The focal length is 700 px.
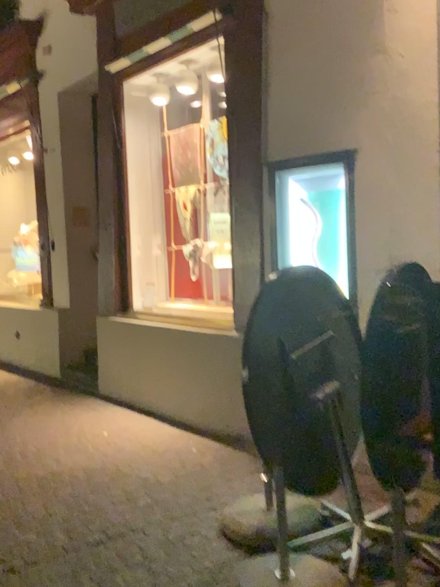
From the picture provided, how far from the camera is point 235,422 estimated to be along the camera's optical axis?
15.4ft

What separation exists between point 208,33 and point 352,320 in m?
2.38

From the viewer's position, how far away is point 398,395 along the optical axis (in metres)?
2.90

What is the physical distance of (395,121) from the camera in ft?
12.0

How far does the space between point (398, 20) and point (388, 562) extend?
2587 mm

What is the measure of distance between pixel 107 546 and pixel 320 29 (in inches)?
117

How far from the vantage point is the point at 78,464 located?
14.3 ft

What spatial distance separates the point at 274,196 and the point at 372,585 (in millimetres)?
2442

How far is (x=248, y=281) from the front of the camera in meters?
4.54

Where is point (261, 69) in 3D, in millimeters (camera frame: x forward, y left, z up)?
(4327, -259, 1404)

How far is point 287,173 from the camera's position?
14.0ft

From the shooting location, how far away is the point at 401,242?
3668mm

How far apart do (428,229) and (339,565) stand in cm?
167

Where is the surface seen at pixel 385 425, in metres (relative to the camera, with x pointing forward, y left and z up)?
(2.90, -0.67, -0.54)

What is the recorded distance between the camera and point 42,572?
3.04 m

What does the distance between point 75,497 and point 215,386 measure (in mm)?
1325

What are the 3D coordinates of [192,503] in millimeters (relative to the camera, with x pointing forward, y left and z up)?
(3696, 145, -1104)

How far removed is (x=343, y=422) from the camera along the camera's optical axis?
333cm
